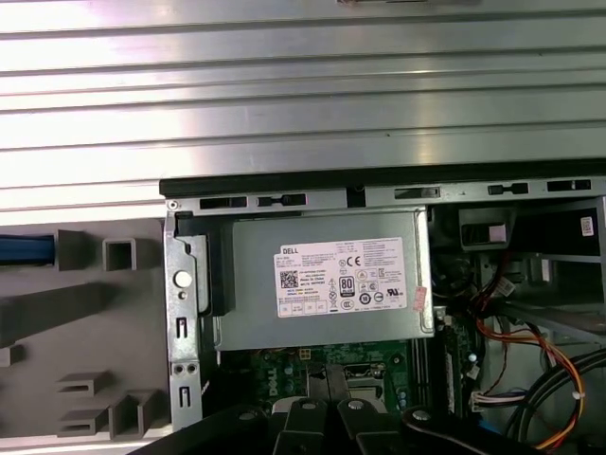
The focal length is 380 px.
Does point (x=443, y=371) lie beyond 19 cm of the camera? (Y/N) Answer: Y
What's the camera's distance to point (x=96, y=277)? No need to be exact. Answer: 37 cm
Check whether the distance from the camera to point (x=117, y=380) exceeds 26 cm. (Y/N) Answer: Y
how far away is point (x=282, y=377) from point (x=127, y=143)
No need to be exact. Answer: 28 cm
What is the distance between the camera and point (x=127, y=143)? No need to be exact. Answer: 38 cm
What's the depth to point (x=570, y=422)? No need to be exact. Answer: 30 cm
How far is point (x=489, y=312) from point (x=96, y=277)? No need to be exact. Answer: 38 cm
